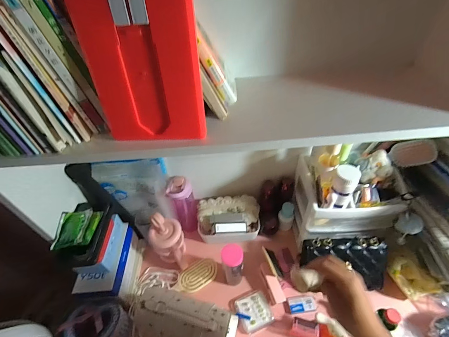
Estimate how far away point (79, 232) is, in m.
0.531
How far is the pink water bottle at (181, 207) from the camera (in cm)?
73.8
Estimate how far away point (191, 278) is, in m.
0.683
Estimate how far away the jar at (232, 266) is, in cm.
63.9
